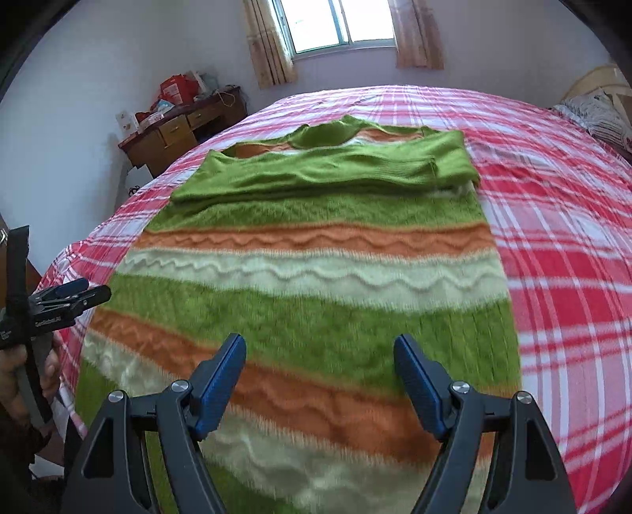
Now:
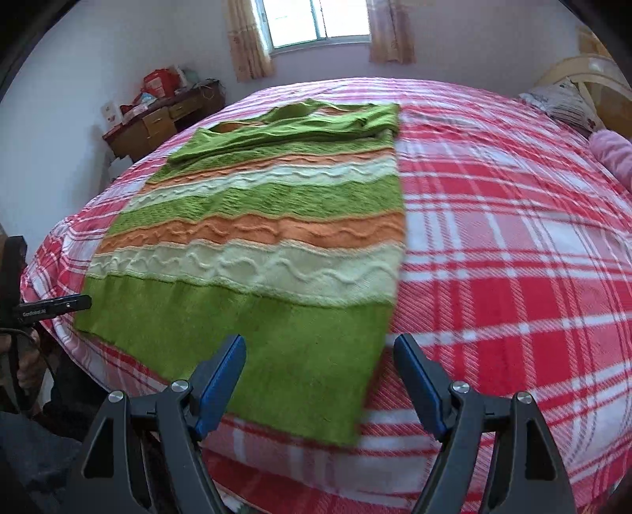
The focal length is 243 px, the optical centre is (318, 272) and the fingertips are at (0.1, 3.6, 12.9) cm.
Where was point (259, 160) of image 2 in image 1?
[291, 228]
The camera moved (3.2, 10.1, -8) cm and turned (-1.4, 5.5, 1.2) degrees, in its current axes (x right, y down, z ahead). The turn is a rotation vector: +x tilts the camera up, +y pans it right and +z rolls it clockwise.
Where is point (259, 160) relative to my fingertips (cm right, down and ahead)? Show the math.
In image 1: (291, 228)
Lens distortion: too large to triangulate
Estimated depth: about 28.2 cm
Right of the camera: about -7.6 cm
Down from the camera: about -14.3 cm
Offset = (right, down, depth) - fingertips = (-7.6, -14.3, 28.2) - (0.1, 3.6, 12.9) = (-7.7, -17.9, 15.3) cm
Is that point where the fingertips would close? no
